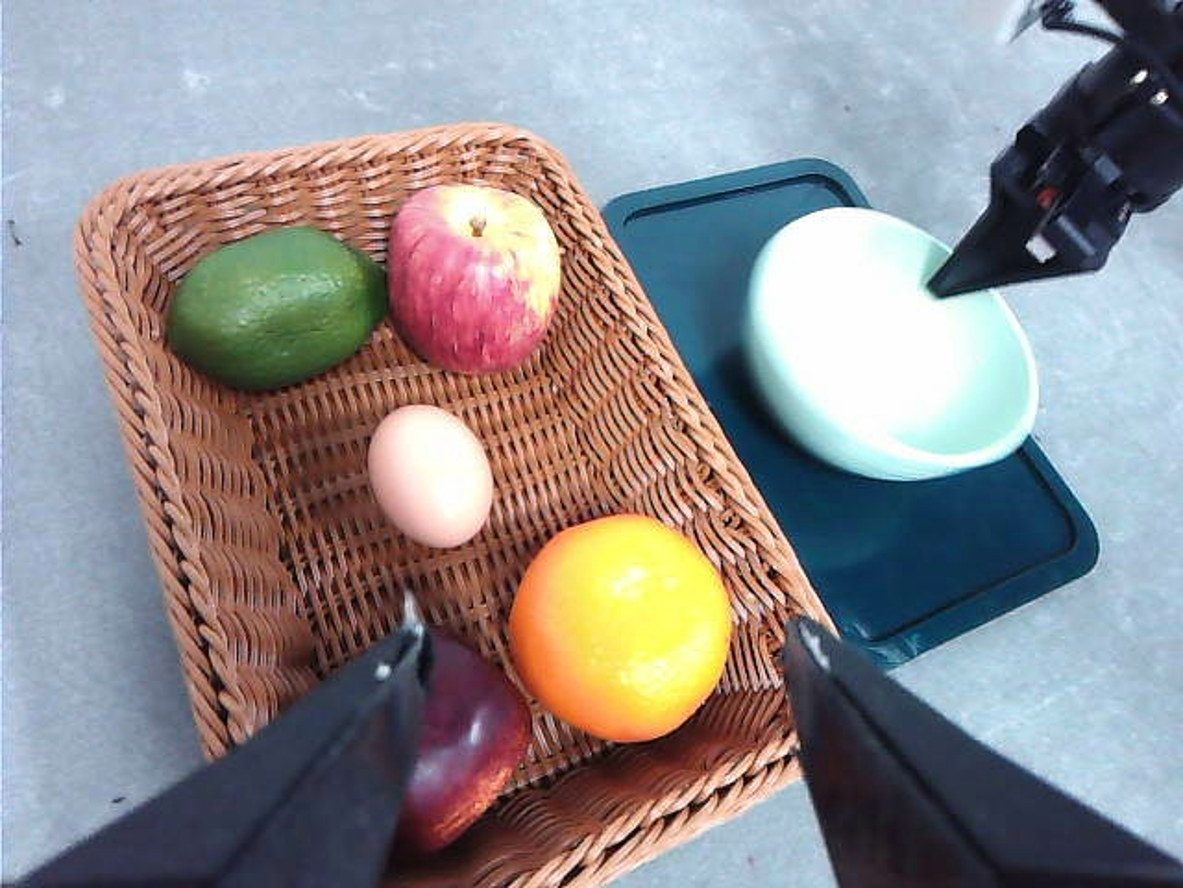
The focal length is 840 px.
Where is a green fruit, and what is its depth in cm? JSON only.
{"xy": [281, 304], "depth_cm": 31.6}
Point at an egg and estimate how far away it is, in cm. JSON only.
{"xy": [429, 463], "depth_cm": 30.7}
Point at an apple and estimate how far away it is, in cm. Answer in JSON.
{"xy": [474, 248], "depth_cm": 32.1}
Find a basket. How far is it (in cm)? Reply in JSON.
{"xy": [285, 572], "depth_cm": 31.6}
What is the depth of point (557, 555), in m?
0.291
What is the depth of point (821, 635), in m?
0.120
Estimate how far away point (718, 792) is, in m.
0.267
